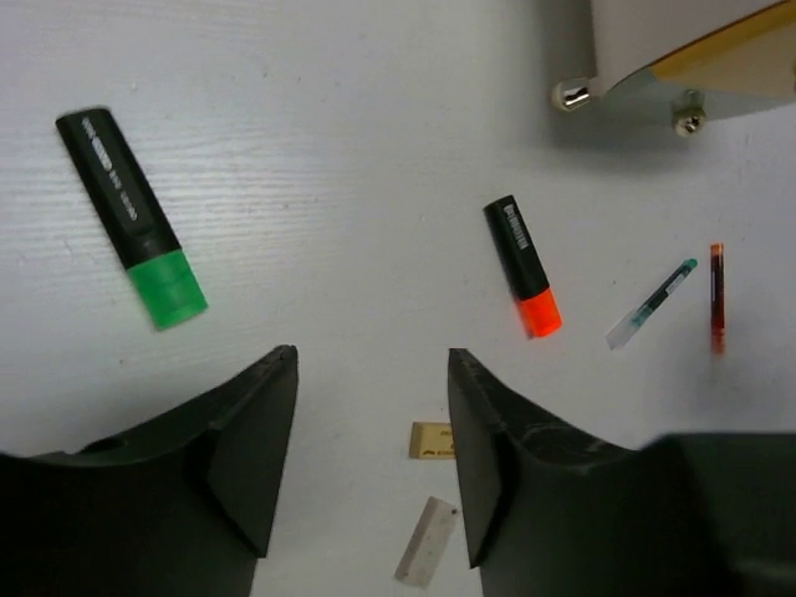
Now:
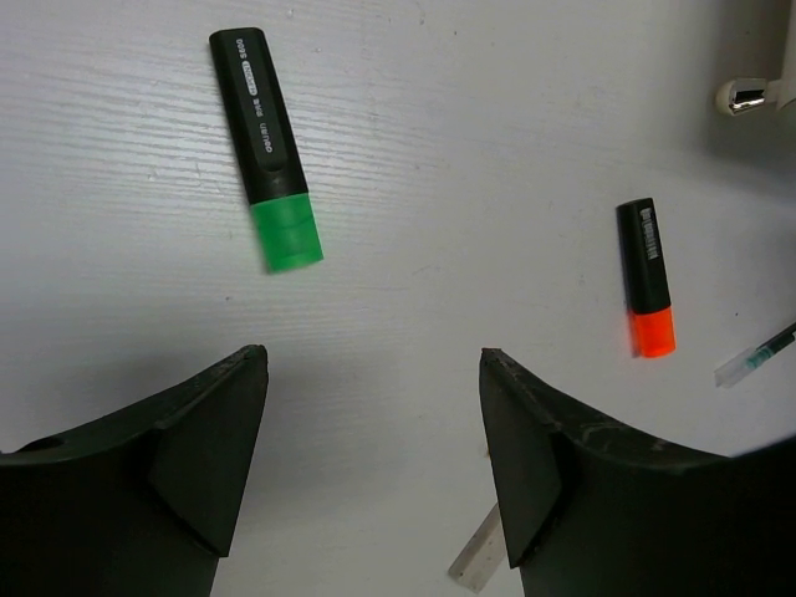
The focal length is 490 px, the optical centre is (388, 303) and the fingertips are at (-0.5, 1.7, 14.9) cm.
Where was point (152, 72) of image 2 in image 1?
[3, 162]
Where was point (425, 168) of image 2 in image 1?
[294, 205]
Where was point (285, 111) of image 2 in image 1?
[144, 178]
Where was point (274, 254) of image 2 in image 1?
[159, 311]
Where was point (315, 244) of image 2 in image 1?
[197, 295]
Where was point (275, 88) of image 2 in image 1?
[130, 159]
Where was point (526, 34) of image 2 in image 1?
[367, 70]
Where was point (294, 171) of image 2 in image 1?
[162, 231]
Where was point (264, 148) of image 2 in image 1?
[128, 215]
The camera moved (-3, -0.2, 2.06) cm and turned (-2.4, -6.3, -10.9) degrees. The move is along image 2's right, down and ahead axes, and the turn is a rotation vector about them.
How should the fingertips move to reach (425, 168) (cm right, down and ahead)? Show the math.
In image 1: (294, 205)
Lens distortion: small
Without the rotation = (294, 205) rotated by (2.4, 6.3, 10.9) degrees = (370, 174)
Parallax in x = 370 − 425 = -55 px
Pixels from centre = 370 − 388 = -18 px
Depth = (focal length × move right − pixels from centre × move ahead) ÷ parallax = (490 × (-3) − (-18) × 2.06) ÷ (-55) = (-1470 − (-37.08)) ÷ (-55) = -1432.92 ÷ (-55) = 26.1 cm
Right of the camera = (x − centre x) × depth ÷ focal length = (425 − 388) × 26.1 ÷ 490 = 2.0 cm
Down from the camera = (y − centre y) × depth ÷ focal length = (168 − 303) × 26.1 ÷ 490 = -7.2 cm
From the fingertips = (right, down, depth) − fingertips = (2.0, -7.2, 26.1) − (-0.5, 1.7, 14.9) = (2.5, -8.9, 11.2) cm
Between the fingers? no
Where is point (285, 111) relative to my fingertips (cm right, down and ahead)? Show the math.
In image 1: (144, 178)
Lens distortion: small
Without the rotation = (144, 178) rotated by (2.4, 6.3, 10.9) degrees = (234, 124)
Parallax in x = 234 − 285 = -51 px
Pixels from centre = 234 − 388 = -154 px
Depth = (focal length × move right − pixels from centre × move ahead) ÷ parallax = (490 × (-3) − (-154) × 2.06) ÷ (-51) = (-1470 − (-317.24)) ÷ (-51) = -1152.76 ÷ (-51) = 22.6 cm
Right of the camera = (x − centre x) × depth ÷ focal length = (285 − 388) × 22.6 ÷ 490 = -4.8 cm
Down from the camera = (y − centre y) × depth ÷ focal length = (111 − 303) × 22.6 ÷ 490 = -8.9 cm
From the fingertips = (right, down, depth) − fingertips = (-4.8, -8.9, 22.6) − (-0.5, 1.7, 14.9) = (-4.3, -10.6, 7.7) cm
Between the fingers? no
